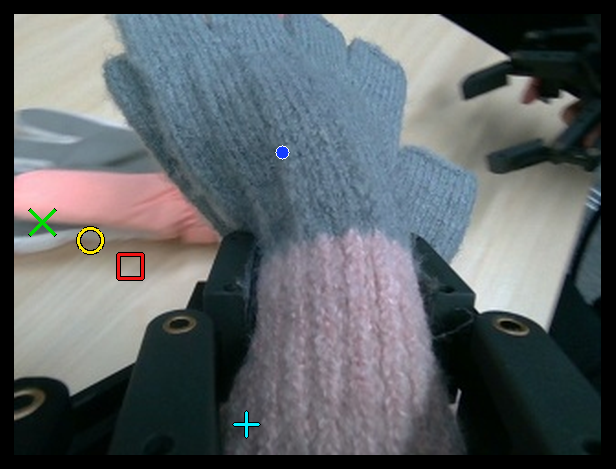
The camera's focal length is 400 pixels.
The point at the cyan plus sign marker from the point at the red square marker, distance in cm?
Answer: 23.2 centimetres.
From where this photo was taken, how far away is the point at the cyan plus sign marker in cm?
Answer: 6.4 centimetres.
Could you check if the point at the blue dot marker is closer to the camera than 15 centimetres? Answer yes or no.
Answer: Yes.
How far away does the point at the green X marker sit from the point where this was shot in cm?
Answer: 24.0 centimetres.
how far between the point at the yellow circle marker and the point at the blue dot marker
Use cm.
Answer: 23.4 centimetres.
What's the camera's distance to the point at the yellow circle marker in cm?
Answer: 26.8 centimetres.
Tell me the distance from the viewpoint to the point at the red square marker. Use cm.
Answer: 26.8 centimetres.
